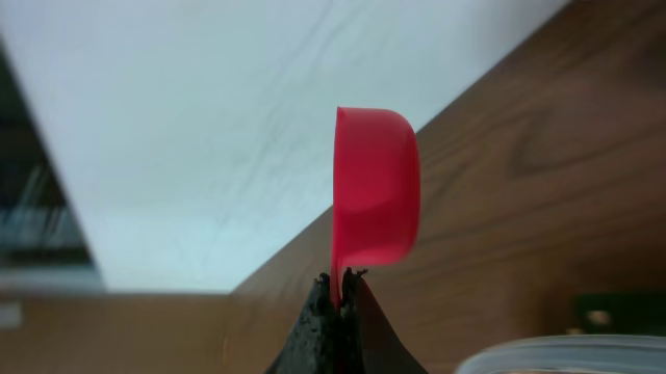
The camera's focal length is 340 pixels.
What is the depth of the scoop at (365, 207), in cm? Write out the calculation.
Physical size ≈ 2.5 cm
Edges: (333, 207), (419, 209)
Apparent size = √((419 - 333)² + (209 - 207)²) = 86 px
Distance from the camera = focal length × physical size / apparent size = 340 × 2.5 / 86 = 9.9 cm
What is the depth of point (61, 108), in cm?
31.0
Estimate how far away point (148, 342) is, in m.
0.958
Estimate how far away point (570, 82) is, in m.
0.227
